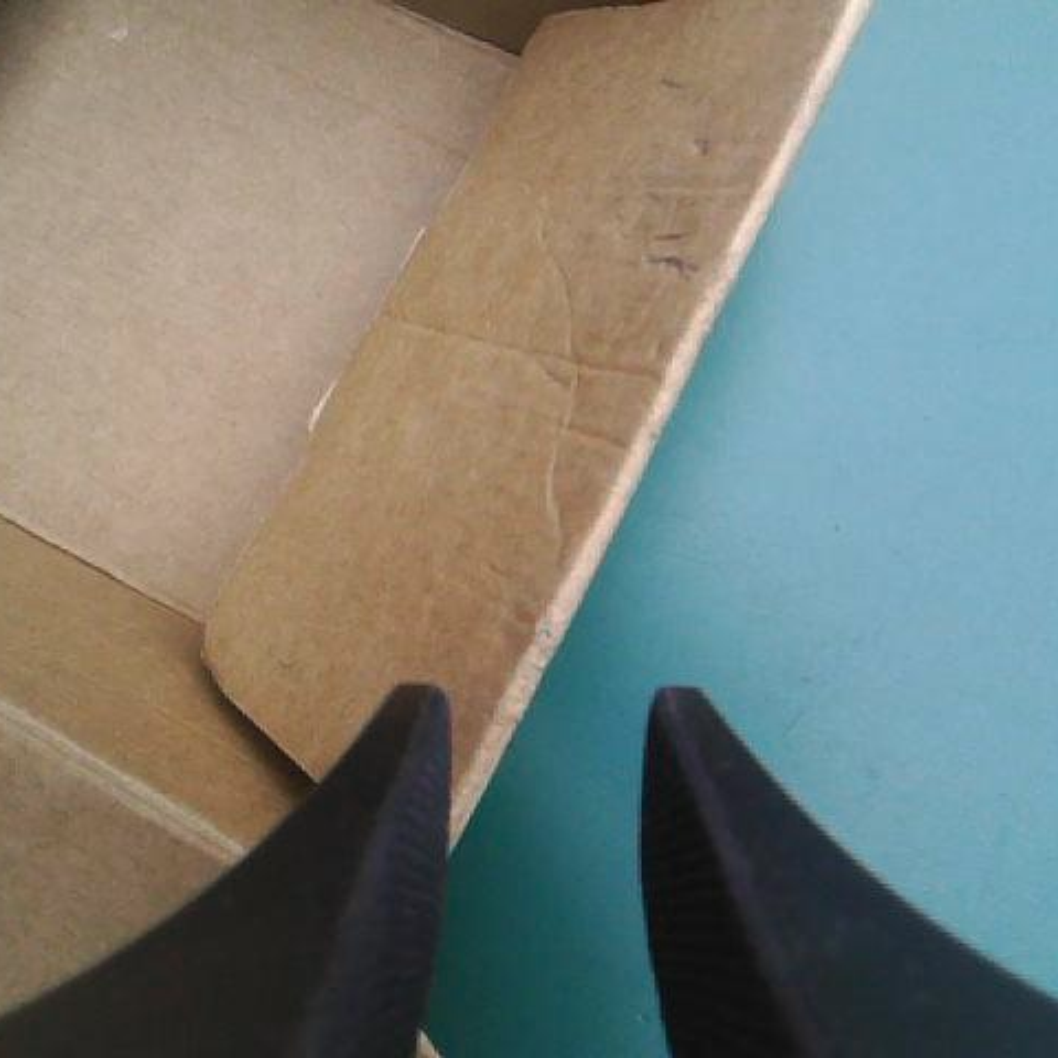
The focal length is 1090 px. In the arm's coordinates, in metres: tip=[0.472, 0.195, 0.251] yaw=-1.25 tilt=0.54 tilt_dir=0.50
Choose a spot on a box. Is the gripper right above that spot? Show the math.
Box: at (267, 329)
Where the gripper would land: (601, 709)
Gap right in the picture ≈ -0.091 m
Gap up in the picture ≈ 0.099 m
Picture right, in the arm's axes = (cos(yaw), sin(yaw)) = (cos(-1.25), sin(-1.25)) = (0.315, -0.949)
Picture up, in the arm's axes = (-sin(yaw), cos(yaw)) = (0.949, 0.315)
Move = gap right × picture right + gap up × picture up = -0.091 × (0.315, -0.949) + 0.099 × (0.949, 0.315) = (0.065, 0.118) m
New position = tip + move = (0.472, 0.195) + (0.065, 0.118) = (0.537, 0.313) m
Length of the move = √(0.065² + 0.118²) = 0.135 m
Lined up (within 0.02 m)? 0.135 ≥ 0.02, so no
